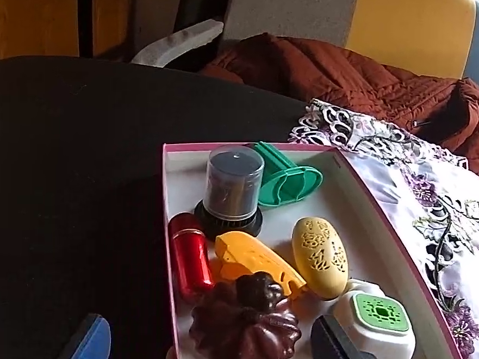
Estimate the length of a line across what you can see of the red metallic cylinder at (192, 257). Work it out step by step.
True span ≈ 2.6 cm
Endpoints: (170, 261), (207, 256)
Span in the image = √((207 − 170)² + (261 − 256)²) = 37 px
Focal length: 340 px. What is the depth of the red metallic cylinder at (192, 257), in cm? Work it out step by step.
Depth = focal length × true span ÷ span in the image = 340 × 2.6 ÷ 37 = 23.9 cm
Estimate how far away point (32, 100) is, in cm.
43.3
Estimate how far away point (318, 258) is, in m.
0.229
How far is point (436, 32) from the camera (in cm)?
68.5
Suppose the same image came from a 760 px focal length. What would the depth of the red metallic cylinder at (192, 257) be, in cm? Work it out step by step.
Depth = focal length × true span ÷ span in the image = 760 × 2.6 ÷ 37 = 53.4 cm
